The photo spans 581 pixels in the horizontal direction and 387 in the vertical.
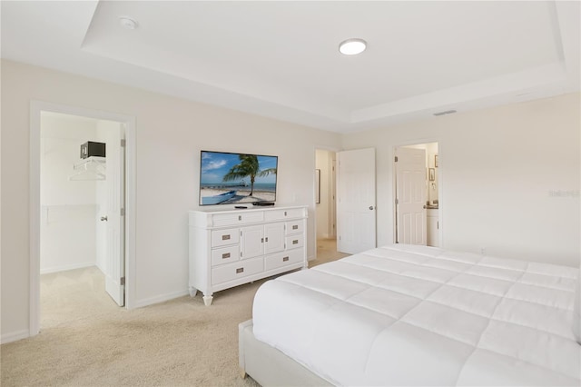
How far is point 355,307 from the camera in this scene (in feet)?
5.00

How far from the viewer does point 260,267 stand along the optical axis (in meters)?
3.69

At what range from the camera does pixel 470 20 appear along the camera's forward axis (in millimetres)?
2260

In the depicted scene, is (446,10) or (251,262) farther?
(251,262)

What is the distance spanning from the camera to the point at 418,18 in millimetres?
2230

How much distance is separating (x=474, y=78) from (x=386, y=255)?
2.46 m

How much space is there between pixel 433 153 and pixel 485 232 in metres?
2.56

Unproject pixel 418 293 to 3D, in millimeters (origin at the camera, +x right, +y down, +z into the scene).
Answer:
(754, 589, 1691)

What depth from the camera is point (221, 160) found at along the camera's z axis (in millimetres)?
3740

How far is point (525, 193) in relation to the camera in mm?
3705

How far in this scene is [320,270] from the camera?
2199mm

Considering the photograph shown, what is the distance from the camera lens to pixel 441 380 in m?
1.06

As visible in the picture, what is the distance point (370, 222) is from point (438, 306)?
3.71m

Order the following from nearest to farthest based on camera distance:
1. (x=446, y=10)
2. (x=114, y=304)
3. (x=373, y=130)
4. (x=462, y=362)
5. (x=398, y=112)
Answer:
1. (x=462, y=362)
2. (x=446, y=10)
3. (x=114, y=304)
4. (x=398, y=112)
5. (x=373, y=130)

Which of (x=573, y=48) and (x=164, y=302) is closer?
(x=573, y=48)

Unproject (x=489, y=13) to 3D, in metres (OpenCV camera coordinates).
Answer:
(1.50, -1.36, 2.17)

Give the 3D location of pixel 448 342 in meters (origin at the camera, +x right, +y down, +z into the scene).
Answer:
(0.65, 0.61, 1.18)

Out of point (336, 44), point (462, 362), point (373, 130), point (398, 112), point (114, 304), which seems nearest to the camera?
point (462, 362)

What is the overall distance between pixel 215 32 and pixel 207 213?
1.76m

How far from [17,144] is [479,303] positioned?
142 inches

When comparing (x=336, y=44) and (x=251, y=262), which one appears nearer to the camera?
(x=336, y=44)

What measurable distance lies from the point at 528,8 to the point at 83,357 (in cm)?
424

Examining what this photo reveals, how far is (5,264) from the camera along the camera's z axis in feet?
7.95
